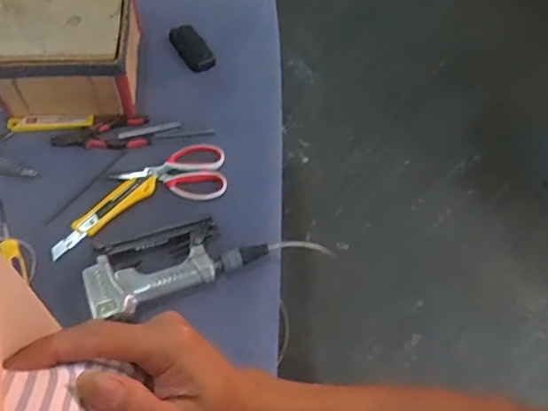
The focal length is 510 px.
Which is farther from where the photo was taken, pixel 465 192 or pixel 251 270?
pixel 465 192

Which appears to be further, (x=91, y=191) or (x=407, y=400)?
(x=91, y=191)

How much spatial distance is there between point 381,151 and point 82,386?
166.1cm

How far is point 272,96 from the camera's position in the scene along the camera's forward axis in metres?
0.953

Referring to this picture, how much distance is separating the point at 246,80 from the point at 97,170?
32.9cm

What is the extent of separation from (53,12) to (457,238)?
1334 mm

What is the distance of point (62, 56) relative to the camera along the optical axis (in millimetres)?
770

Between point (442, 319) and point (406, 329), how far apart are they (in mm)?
110

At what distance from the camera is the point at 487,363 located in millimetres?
1471

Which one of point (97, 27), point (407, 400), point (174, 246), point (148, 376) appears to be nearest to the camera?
point (148, 376)

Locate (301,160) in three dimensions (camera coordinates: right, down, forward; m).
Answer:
(0.094, -0.156, 1.786)

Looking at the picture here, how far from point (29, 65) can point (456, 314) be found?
1.290m

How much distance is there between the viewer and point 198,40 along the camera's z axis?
3.229ft

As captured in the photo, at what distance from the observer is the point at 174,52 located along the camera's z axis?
3.193ft

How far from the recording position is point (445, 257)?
1.666m

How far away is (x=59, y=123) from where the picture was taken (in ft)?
2.810

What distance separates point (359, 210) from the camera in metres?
1.716

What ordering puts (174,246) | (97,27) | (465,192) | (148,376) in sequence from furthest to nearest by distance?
(465,192) → (97,27) → (174,246) → (148,376)

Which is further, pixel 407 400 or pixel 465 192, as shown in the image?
pixel 465 192

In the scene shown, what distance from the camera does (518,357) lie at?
1476 millimetres

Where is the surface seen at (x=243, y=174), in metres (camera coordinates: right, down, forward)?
(-0.052, -0.053, 0.866)

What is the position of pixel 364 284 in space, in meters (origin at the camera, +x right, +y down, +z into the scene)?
(0.281, 0.247, 1.594)

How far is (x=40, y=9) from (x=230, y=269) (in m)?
0.525
